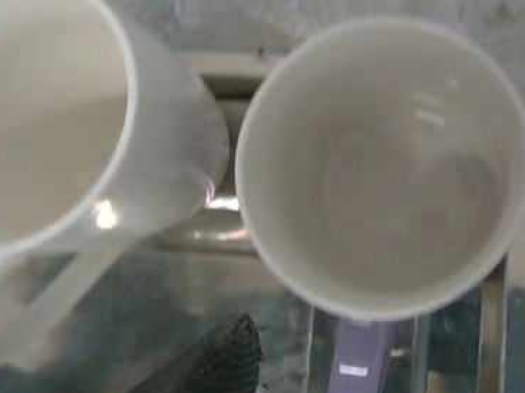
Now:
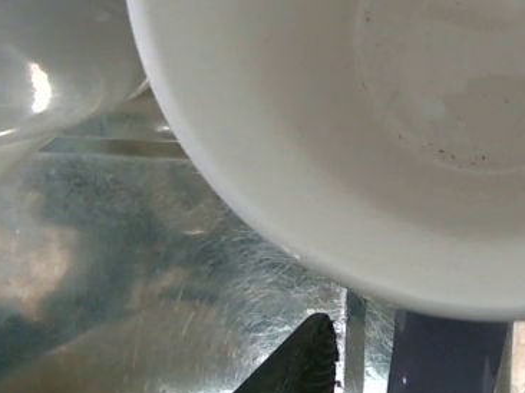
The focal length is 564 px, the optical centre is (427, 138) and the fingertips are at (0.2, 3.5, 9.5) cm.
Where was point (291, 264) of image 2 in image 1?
[278, 325]
